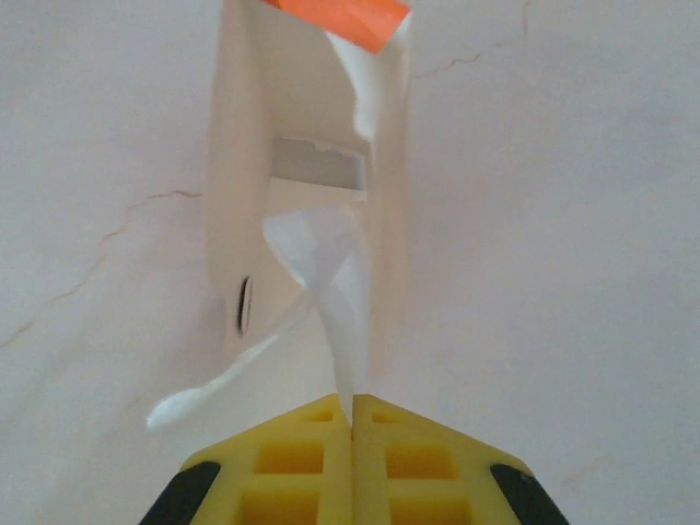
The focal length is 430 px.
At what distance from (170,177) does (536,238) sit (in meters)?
0.23

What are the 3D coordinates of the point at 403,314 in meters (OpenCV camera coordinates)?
(0.032, 0.030, 0.249)

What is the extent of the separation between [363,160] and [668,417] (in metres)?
0.27

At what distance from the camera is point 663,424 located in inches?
11.28

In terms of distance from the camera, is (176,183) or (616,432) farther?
(616,432)

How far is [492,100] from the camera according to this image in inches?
11.12

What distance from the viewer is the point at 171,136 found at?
0.23 m

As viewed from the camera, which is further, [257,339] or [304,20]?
[257,339]

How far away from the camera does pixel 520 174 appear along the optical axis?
281 mm

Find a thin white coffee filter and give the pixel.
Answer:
(339,284)

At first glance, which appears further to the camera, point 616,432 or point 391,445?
point 616,432

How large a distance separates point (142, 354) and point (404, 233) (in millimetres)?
155

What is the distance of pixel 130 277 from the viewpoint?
0.21 m

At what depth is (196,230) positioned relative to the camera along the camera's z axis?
226 mm

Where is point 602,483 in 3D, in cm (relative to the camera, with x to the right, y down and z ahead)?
(16.1, 14.0, 26.9)

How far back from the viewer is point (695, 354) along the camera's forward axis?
0.986ft

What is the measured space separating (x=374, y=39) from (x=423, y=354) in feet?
0.58

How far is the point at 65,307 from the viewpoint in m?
0.21
